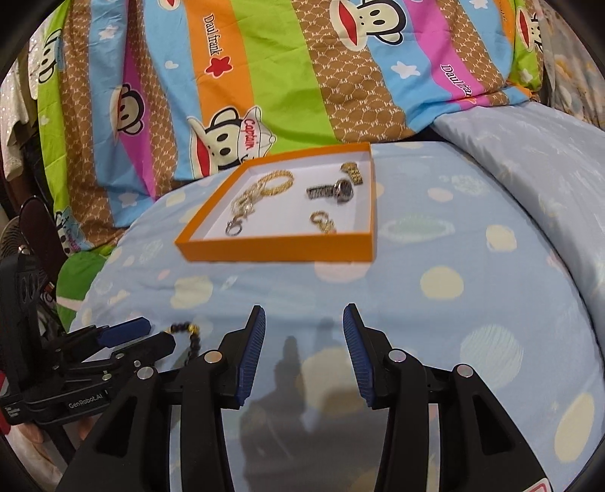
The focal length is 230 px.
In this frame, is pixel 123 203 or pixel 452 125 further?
pixel 123 203

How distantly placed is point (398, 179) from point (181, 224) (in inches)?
12.47

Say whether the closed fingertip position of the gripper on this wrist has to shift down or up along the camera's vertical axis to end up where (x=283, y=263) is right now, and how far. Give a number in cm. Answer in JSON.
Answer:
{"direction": "up", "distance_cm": 2.9}

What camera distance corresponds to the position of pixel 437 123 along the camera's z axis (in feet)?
1.063

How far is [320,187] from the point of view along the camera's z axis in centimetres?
27.3

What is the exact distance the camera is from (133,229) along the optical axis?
1.258ft

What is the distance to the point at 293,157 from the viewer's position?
34.2cm

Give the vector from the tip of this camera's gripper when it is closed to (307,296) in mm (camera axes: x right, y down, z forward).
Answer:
(2, -4, 48)

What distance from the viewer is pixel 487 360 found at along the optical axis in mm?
102

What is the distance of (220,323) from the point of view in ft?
0.587

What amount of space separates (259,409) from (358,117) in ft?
1.573

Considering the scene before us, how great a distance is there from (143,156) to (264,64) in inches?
17.17

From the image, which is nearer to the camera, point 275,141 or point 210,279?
point 210,279

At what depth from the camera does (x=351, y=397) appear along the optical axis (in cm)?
11.7

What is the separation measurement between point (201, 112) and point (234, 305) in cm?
47.9

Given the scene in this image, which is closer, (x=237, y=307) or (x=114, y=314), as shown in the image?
(x=237, y=307)

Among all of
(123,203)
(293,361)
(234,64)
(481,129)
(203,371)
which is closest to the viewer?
(203,371)

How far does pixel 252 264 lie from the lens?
21.6 cm

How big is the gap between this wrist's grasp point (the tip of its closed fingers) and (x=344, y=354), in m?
0.037

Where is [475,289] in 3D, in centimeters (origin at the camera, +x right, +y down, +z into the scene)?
(12.7, 2.6, 13.8)

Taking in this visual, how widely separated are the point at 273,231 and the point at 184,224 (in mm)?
168

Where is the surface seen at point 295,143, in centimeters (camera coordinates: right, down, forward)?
(-1.8, -23.0, 44.7)

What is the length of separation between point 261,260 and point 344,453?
0.558 ft

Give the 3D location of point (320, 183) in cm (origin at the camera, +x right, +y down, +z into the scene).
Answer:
(2.2, -9.5, 30.2)

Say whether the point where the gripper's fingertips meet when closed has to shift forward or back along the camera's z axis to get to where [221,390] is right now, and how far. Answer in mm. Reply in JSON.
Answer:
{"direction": "back", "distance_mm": 65}

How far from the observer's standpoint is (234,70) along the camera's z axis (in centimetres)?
40.8

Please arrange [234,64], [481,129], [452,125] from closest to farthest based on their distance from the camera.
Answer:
[481,129] < [452,125] < [234,64]
